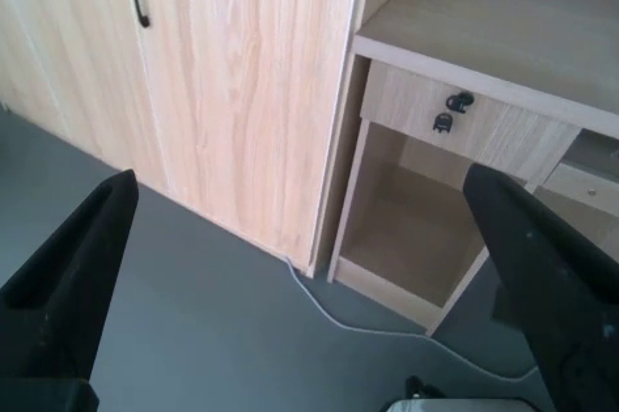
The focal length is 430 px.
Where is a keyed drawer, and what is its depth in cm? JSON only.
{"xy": [501, 135], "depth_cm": 59.2}
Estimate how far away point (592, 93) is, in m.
0.517
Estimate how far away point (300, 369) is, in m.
0.974
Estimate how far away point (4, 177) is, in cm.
127.8
